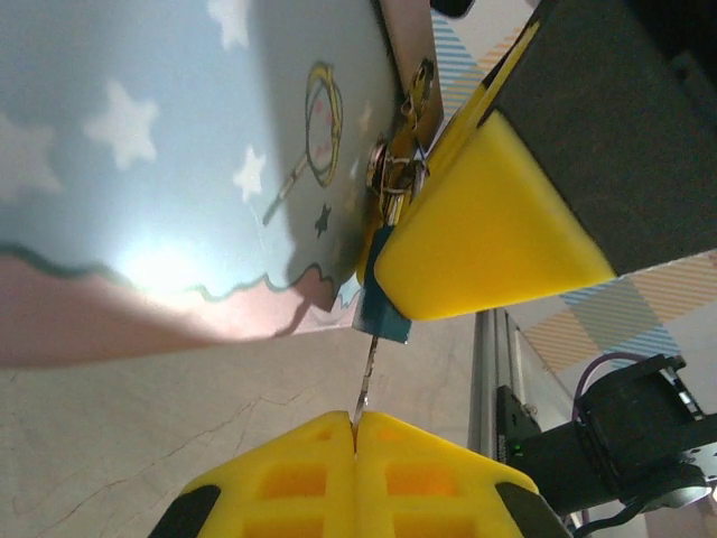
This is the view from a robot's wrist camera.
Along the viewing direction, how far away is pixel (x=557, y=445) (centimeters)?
approximately 34.9 cm
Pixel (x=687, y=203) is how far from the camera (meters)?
approximately 0.066 m
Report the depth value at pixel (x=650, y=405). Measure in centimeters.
approximately 30.4 cm
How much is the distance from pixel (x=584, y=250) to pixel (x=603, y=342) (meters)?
approximately 0.667 m
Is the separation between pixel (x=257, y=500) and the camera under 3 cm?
no
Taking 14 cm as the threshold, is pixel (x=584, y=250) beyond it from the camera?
no
